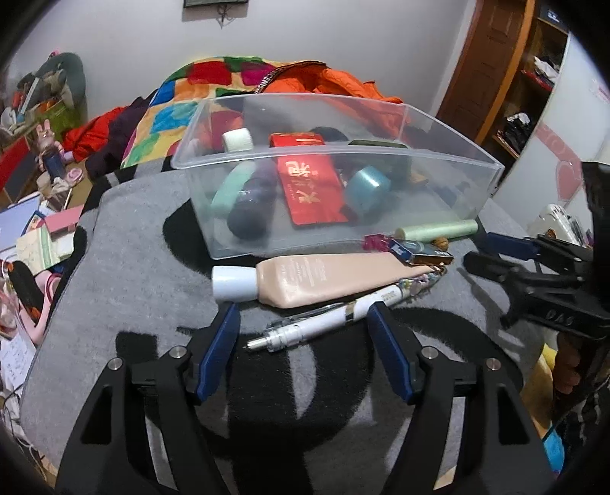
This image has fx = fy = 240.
The colourful quilt near <179, 114> is farther from the camera than the white pen near <324, 324> by fourteen inches.
Measured from the camera, the white cap near <235, 283> is five inches away.
Of the small blue box near <416, 249> and the pale green tube near <439, 230>, the more distant from the viewpoint is the pale green tube.
The spot at pixel <215, 102> lies at roughly eight inches from the camera.
The colourful quilt near <179, 114> lies at a distance from the red box near <309, 187> of about twenty-two inches.
The red box near <309, 187> is at a depth of five inches.
Depth-wise, of the spot at pixel <236, 69> and the spot at pixel <167, 117>, the nearer is the spot at pixel <167, 117>.
